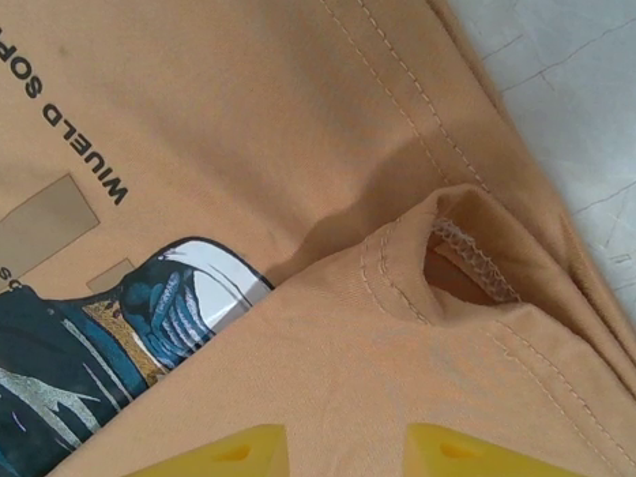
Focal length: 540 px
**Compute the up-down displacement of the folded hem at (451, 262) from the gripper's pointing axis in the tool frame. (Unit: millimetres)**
up 12

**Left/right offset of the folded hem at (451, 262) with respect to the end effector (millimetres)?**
right 26

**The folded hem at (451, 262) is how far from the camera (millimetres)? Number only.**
130

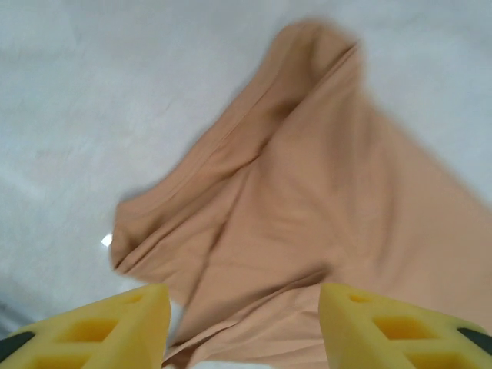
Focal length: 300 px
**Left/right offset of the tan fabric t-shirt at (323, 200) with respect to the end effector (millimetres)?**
right 60

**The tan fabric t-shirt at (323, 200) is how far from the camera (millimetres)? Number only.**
223

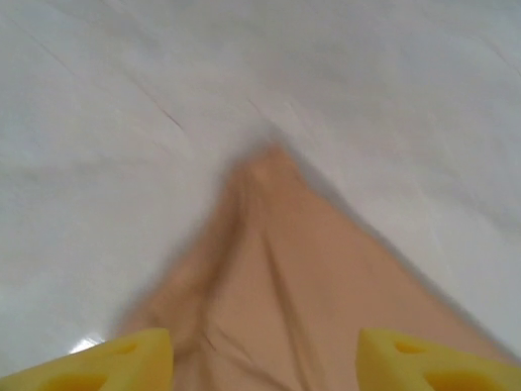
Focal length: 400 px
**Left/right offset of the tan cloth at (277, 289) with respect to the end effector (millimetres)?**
right 8

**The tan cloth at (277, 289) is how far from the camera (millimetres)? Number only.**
211

